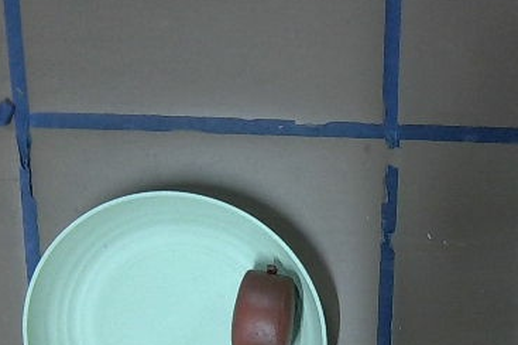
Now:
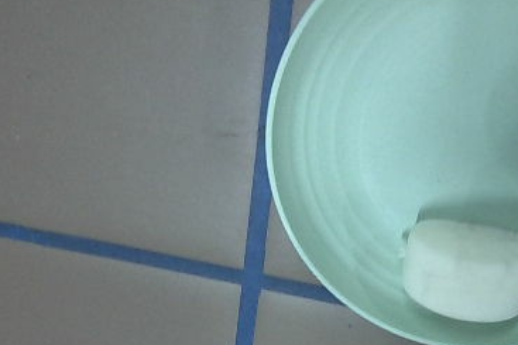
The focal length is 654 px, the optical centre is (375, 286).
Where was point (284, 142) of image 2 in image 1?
out of view
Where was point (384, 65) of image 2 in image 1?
[104, 292]
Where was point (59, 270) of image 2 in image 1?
out of view
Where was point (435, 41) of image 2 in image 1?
[133, 273]
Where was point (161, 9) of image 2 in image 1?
out of view
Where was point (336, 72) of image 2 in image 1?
[72, 302]
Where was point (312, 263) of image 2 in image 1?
out of view
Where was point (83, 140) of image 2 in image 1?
out of view
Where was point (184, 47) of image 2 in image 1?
out of view
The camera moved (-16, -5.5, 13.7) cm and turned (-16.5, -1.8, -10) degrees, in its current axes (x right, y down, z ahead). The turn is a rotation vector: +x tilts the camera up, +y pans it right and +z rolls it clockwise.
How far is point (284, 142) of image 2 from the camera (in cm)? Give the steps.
Same point in image 1: out of view, so can't triangulate
Depth by eye ≈ 29.2 cm
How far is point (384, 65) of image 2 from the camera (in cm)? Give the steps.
Same point in image 1: (104, 292)
Lens distortion: small
With the camera's turn undone = (104, 292) rotated by (16.5, 1.8, 10) degrees = (135, 53)
Disparity in x = 135 - 384 = -249 px
Pixels from centre = 135 - 375 = -240 px
Depth = (focal length * move right - pixels from centre * move ahead) / disparity = (654 * (-16) - (-240) * 13.7) / (-249) = (-10464 - (-3288)) / (-249) = -7176 / (-249) = 28.8 cm
